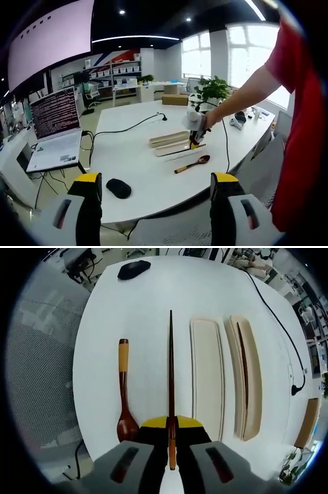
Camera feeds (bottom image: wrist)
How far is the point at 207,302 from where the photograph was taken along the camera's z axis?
0.640ft

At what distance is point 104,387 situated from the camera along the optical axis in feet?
0.514

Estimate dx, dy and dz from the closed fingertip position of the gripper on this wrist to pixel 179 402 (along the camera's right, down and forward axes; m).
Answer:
(0.006, -0.005, 0.031)

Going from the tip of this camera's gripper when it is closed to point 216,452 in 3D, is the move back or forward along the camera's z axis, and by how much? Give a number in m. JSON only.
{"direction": "back", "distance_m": 0.080}

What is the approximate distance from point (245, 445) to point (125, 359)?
0.306m

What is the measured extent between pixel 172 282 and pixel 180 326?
13.9 cm

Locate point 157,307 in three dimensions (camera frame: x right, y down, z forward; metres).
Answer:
(-0.021, -0.119, 0.185)

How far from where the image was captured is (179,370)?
167 mm

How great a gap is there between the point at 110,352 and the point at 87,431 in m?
0.166

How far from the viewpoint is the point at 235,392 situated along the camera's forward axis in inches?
6.49

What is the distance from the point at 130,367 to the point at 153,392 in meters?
0.053

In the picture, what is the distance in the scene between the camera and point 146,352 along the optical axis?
16.9cm

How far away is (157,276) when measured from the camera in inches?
8.09

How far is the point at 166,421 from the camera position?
94 millimetres

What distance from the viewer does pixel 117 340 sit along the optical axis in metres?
0.171

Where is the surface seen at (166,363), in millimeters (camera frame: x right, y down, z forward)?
(-4, -9, 168)

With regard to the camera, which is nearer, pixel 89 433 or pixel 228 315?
pixel 89 433

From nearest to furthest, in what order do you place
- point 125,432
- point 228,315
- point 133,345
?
point 125,432 < point 133,345 < point 228,315

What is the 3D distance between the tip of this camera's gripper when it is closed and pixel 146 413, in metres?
0.054

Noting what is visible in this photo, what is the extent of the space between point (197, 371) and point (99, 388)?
0.168 metres

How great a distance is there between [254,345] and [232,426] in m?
0.171

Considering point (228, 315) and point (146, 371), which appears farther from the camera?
point (228, 315)

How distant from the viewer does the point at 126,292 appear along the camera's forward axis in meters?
0.192

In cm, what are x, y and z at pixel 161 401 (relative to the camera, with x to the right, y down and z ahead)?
(-1.1, 4.9, 15.8)

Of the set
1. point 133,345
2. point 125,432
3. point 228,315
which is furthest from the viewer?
point 228,315

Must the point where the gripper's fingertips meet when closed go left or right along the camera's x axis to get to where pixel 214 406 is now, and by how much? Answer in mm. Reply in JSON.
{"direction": "right", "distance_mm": 65}
